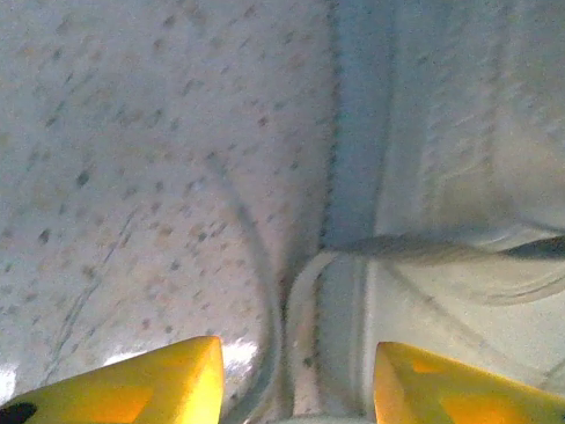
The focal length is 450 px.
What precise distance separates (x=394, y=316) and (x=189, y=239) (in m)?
0.06

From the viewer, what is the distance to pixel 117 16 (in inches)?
4.70

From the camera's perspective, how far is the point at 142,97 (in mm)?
126

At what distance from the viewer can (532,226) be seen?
0.09 metres

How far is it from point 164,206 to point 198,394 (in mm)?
69

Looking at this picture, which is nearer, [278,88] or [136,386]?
[136,386]

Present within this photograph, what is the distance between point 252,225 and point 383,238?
4.4 centimetres

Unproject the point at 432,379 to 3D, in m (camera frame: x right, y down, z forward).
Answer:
(0.024, 0.027, 0.073)

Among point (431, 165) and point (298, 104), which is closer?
point (431, 165)

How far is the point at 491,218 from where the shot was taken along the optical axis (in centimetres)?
9.4

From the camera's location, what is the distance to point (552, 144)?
0.08 m

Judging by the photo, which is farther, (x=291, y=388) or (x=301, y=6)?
(x=291, y=388)

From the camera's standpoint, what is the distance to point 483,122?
0.290 ft

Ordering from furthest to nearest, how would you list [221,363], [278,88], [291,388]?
1. [291,388]
2. [278,88]
3. [221,363]

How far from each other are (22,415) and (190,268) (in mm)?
77

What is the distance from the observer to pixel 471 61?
0.09 m

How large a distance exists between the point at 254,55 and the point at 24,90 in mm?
63

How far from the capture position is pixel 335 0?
138mm

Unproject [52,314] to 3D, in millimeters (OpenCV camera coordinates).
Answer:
(-65, 29, 129)

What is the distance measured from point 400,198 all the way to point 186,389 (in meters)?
0.07

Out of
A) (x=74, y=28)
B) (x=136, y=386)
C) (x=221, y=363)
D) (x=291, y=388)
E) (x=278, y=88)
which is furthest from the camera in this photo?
(x=291, y=388)

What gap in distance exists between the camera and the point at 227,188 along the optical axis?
0.14 m

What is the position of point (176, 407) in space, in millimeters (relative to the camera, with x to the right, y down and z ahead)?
(-15, 28, 66)
